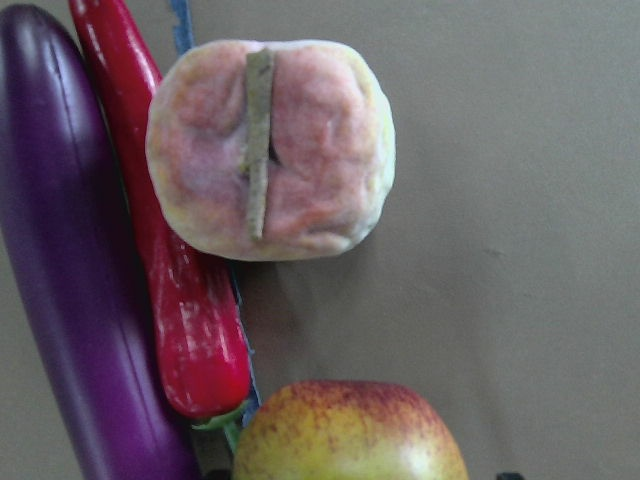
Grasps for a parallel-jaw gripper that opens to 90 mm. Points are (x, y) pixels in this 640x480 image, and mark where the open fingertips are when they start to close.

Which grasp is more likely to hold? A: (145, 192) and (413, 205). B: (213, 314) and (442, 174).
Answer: A

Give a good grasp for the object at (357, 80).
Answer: [[145, 168], [417, 164]]

